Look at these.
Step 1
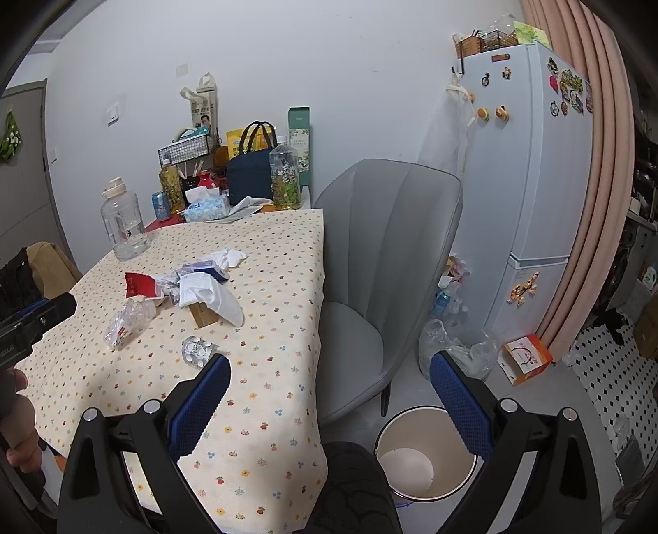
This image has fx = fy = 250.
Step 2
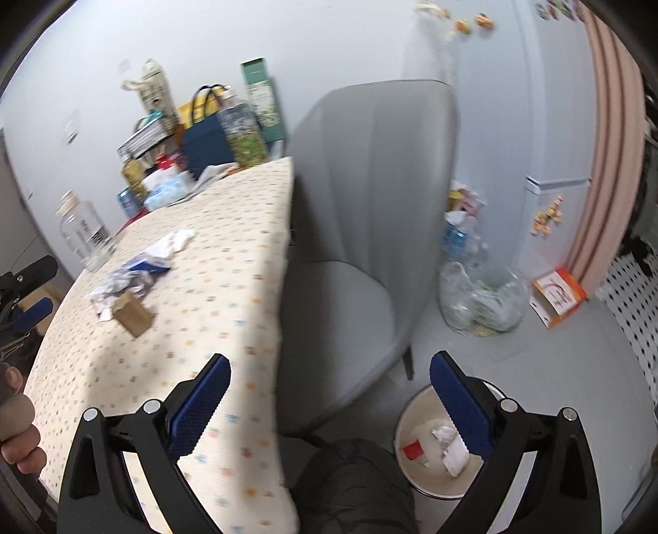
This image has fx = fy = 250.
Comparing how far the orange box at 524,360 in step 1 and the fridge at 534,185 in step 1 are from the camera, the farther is the orange box.
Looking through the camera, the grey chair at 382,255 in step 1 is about 26 inches away.
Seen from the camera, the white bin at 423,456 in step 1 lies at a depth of 23 inches.
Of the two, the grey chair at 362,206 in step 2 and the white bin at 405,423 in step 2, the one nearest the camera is the white bin.
